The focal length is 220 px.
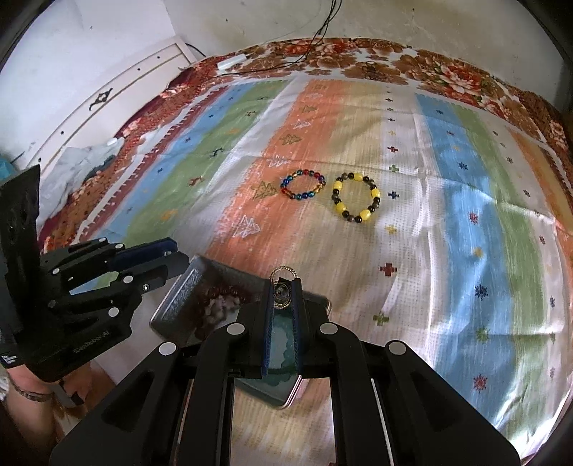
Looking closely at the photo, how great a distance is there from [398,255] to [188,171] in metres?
0.397

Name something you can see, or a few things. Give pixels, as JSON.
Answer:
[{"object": "white cabinet", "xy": [107, 93]}, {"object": "thin gold ring", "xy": [283, 274]}, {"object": "green bracelet", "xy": [283, 352]}]

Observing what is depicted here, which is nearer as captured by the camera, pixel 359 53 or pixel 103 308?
pixel 103 308

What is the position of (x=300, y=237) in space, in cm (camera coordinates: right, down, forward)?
(1.9, 0.4, 27.9)

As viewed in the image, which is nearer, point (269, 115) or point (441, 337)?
point (441, 337)

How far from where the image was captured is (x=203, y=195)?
13.72 inches

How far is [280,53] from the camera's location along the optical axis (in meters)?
0.734

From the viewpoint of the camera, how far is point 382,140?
354 millimetres

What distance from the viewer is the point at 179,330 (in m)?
0.198

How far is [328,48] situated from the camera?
66.7 centimetres

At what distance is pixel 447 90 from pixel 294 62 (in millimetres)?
580

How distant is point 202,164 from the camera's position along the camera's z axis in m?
0.401

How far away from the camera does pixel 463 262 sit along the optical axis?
0.214 meters

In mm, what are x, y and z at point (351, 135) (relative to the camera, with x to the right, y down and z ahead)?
(126, -188, 374)

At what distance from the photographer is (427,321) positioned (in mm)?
183

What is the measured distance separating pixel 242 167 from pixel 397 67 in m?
0.708

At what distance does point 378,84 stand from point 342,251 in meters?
0.572

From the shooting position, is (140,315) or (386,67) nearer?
(140,315)
